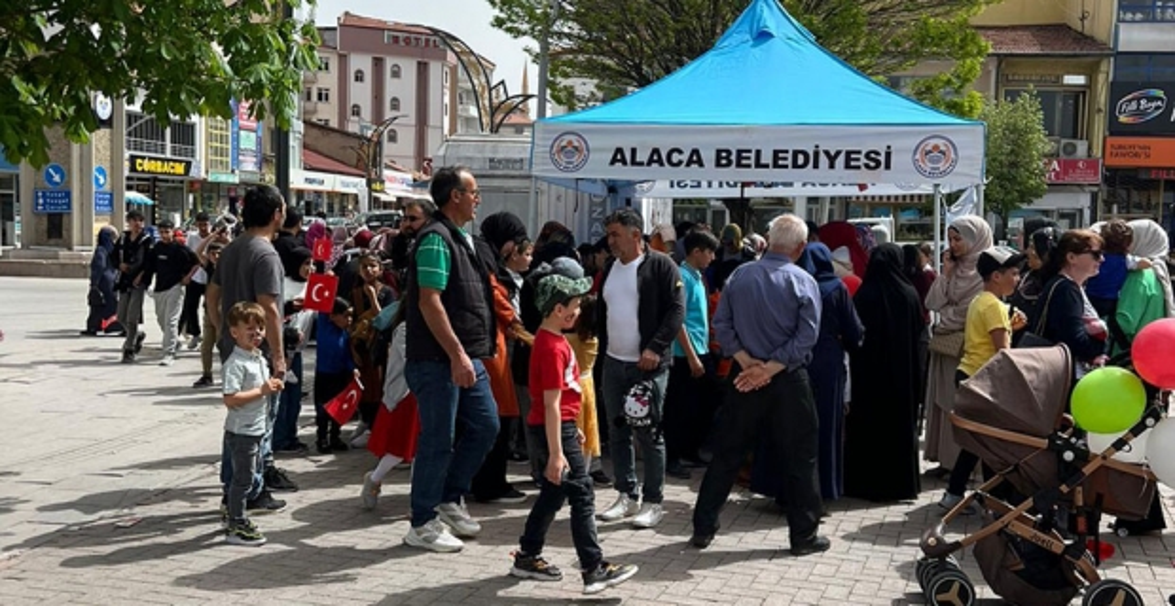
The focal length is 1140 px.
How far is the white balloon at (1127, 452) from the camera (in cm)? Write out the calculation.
Edge pixels: (1086, 437), (1150, 433)
Real span ~ 27.9 cm
Span in pixels = sqrt((1150 - 1086)**2 + (437 - 433)**2) = 64 px
Distance from the camera = focal length * real span / span in pixels = 1140 * 27.9 / 64 = 497.0 cm
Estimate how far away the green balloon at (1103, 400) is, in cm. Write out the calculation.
Edge pixels: (1070, 399), (1146, 399)
Real span ~ 32.6 cm
Span in pixels = 1146 - 1070 = 76 px
Distance from the camera = focal length * real span / span in pixels = 1140 * 32.6 / 76 = 489.0 cm
